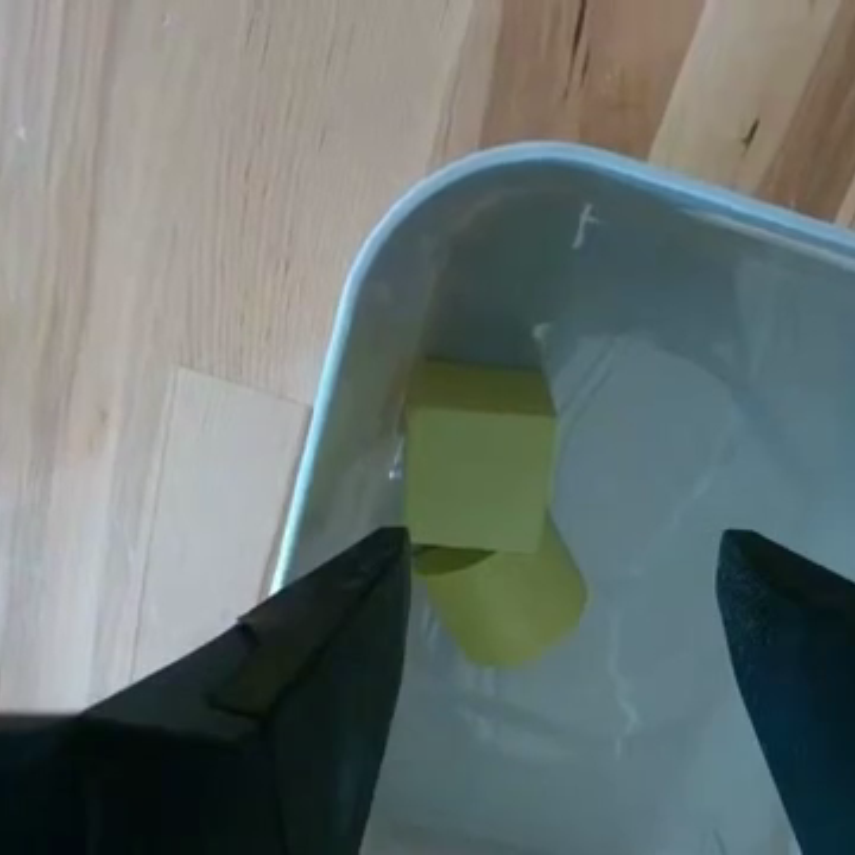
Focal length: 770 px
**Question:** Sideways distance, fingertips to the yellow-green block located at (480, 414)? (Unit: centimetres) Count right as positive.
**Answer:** -1.5

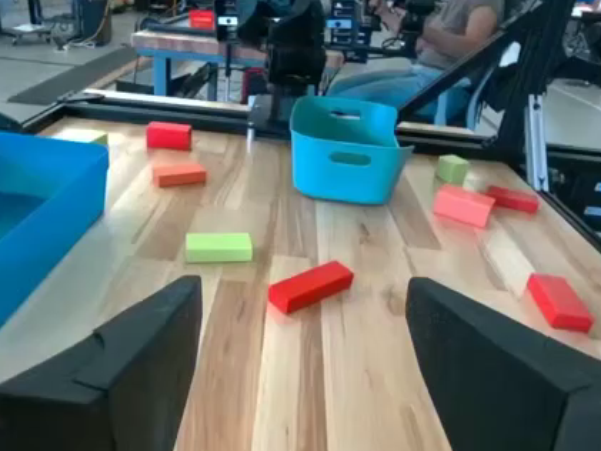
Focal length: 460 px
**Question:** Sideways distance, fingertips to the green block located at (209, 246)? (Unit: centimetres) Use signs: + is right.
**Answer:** -6.8

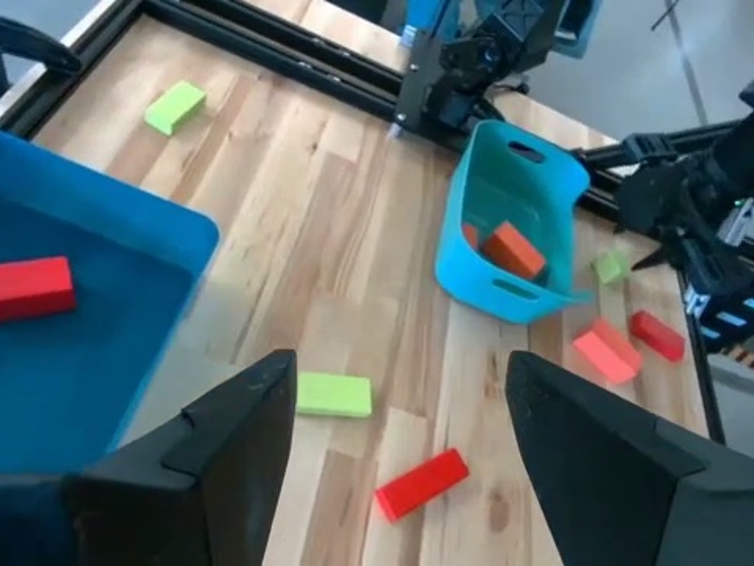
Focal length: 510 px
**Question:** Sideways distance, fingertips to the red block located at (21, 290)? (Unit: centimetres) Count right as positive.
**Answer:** -24.2

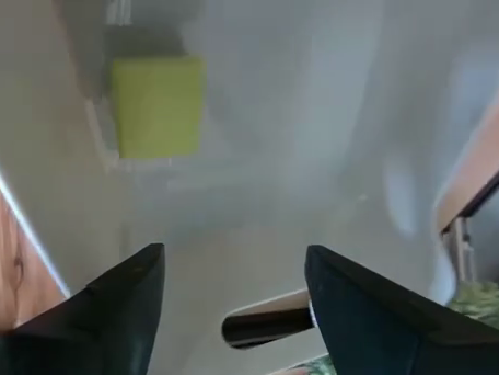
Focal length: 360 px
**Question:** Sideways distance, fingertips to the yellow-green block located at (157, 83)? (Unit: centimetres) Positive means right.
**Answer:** -2.9

